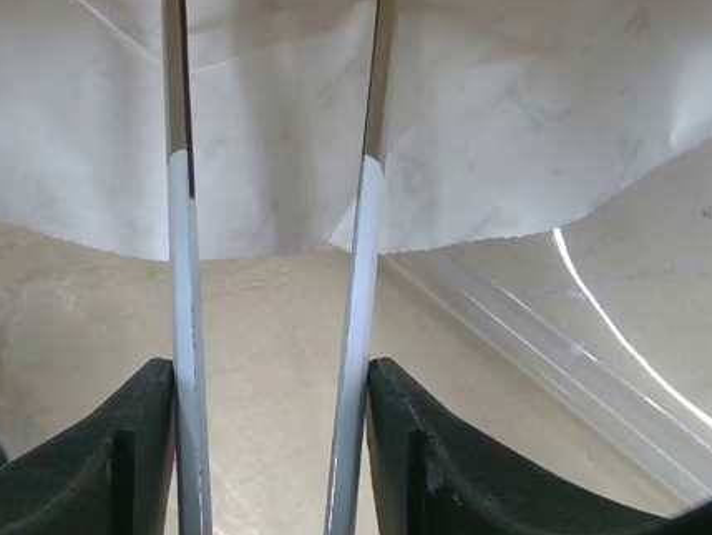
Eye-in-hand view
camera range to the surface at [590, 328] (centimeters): 29
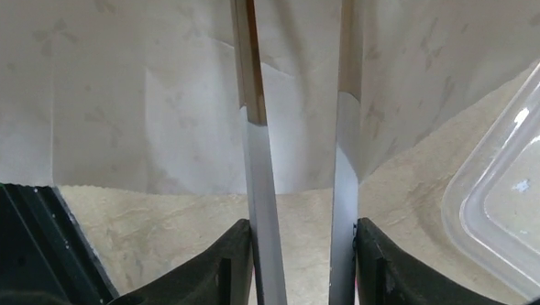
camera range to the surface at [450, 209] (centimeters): 19
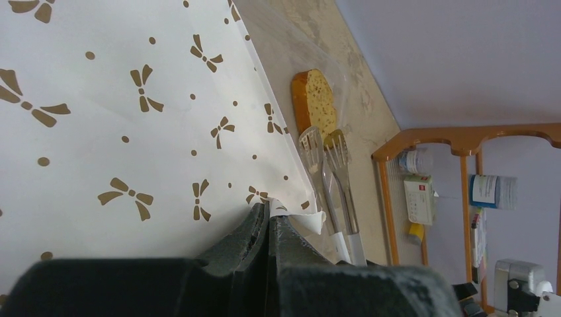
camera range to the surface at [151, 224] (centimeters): 12
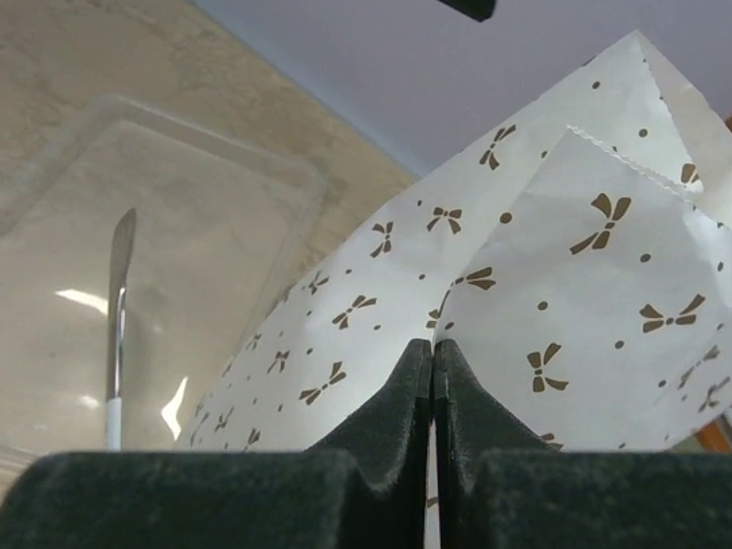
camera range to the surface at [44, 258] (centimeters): 51
